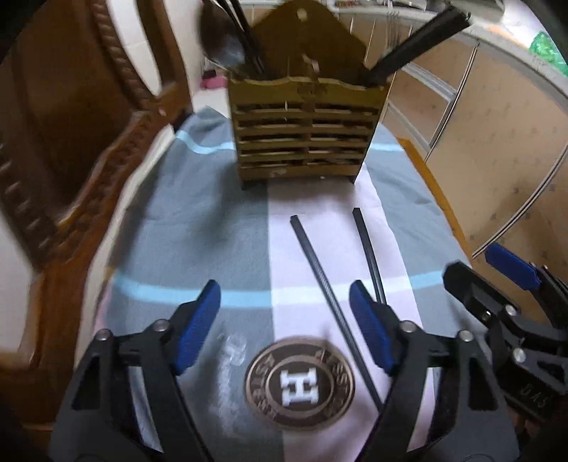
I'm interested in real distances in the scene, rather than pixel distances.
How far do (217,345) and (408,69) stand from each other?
106.4 cm

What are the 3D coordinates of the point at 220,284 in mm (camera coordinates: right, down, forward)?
(-58, 54, 189)

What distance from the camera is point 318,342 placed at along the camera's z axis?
162mm

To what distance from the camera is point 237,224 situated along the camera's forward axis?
22.7cm

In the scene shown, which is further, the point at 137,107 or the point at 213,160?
the point at 213,160

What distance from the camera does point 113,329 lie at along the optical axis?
0.403ft

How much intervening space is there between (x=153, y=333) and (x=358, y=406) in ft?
0.540

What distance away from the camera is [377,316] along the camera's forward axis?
82mm

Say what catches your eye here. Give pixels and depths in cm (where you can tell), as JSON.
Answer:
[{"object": "carved backrest", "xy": [71, 135]}, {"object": "slatted wooden utensil holder", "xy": [302, 139], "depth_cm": 18.8}]

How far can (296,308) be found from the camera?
0.588 ft

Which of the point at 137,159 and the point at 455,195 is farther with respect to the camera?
the point at 455,195

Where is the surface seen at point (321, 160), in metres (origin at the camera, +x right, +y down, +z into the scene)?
(0.038, -0.067, 0.218)

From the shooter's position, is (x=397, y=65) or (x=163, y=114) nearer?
(x=397, y=65)

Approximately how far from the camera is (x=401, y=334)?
0.221 ft

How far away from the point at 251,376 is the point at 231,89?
22.1 cm

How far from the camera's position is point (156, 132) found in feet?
0.657

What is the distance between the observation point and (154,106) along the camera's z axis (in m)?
0.190

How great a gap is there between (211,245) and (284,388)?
0.151 meters
